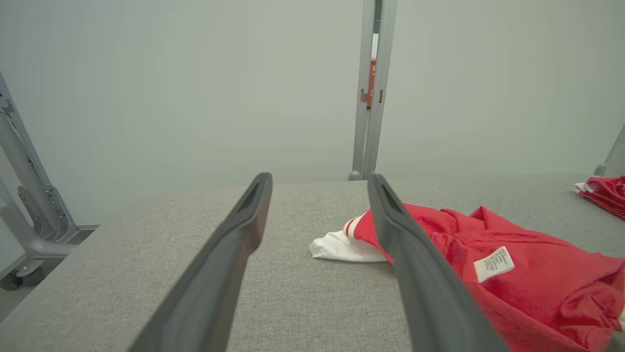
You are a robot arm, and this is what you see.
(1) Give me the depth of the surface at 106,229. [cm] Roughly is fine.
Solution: 36 centimetres.
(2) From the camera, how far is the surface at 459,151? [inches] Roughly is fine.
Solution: 30 inches.
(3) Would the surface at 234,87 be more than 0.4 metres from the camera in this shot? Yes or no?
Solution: Yes.
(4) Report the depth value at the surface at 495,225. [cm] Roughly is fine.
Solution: 26 centimetres.
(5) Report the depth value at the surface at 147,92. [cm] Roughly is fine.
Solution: 63 centimetres.
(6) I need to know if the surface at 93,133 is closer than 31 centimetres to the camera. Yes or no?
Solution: No.
